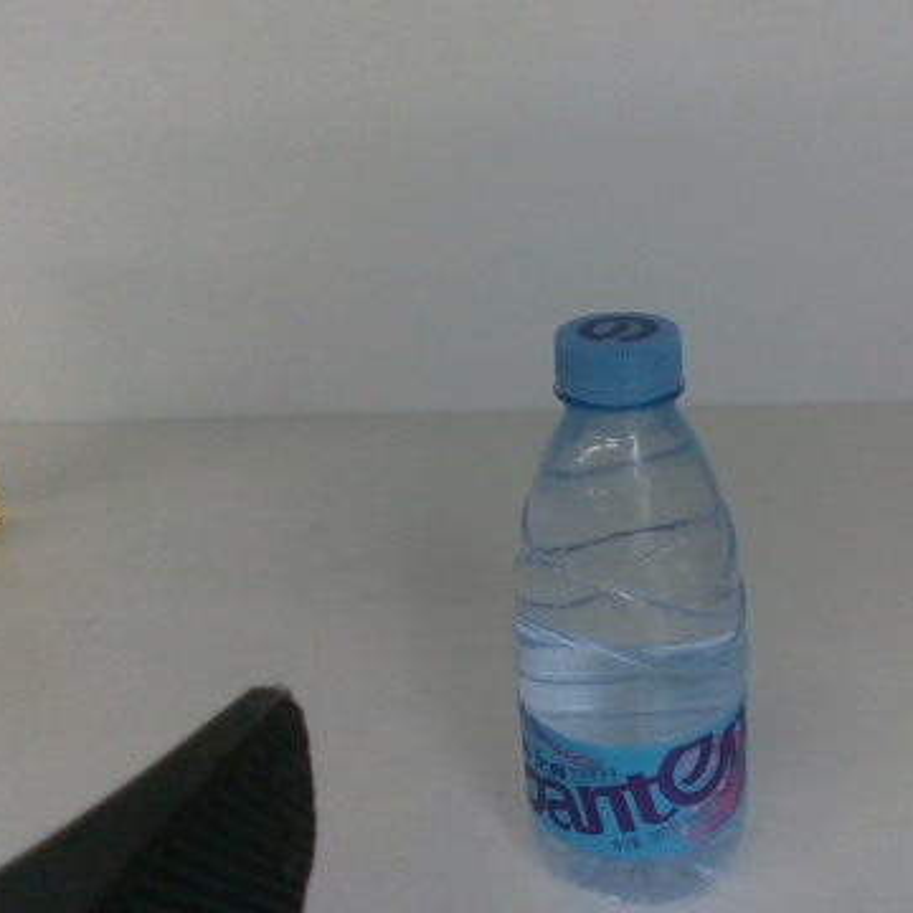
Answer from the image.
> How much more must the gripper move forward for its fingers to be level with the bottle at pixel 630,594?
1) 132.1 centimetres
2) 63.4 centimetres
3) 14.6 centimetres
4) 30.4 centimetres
3)
